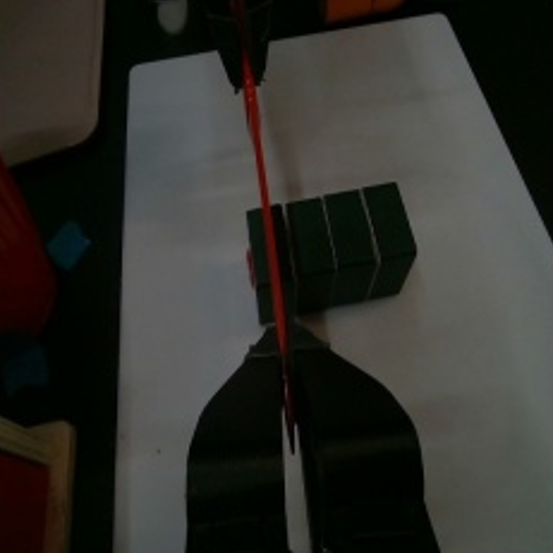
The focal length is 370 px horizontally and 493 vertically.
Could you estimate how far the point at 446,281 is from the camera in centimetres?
22.2

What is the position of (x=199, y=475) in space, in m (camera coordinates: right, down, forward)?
(-0.015, 0.029, 0.071)

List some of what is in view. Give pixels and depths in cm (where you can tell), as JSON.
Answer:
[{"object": "roll", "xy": [331, 240], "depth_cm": 19.0}, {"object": "blade", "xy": [257, 140]}, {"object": "white cutting board", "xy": [436, 379], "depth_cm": 20.0}]

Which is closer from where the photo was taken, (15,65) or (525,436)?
(525,436)

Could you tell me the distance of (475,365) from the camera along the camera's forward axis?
20.2 cm

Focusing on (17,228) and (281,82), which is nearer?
(17,228)

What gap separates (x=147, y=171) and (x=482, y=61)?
275 millimetres

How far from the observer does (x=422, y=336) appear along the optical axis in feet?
0.688

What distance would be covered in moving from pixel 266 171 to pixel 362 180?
0.067 m

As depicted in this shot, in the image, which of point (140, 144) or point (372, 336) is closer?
point (372, 336)

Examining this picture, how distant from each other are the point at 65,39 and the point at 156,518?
32.5 cm

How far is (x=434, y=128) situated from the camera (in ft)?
0.888

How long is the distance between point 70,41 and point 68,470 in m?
0.287

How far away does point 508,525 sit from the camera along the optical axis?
0.172 meters

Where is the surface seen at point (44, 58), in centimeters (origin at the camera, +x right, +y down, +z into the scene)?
(-20.8, -14.6, 32.8)

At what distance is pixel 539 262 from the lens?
0.224m

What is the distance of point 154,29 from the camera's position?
333mm

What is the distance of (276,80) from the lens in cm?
30.0
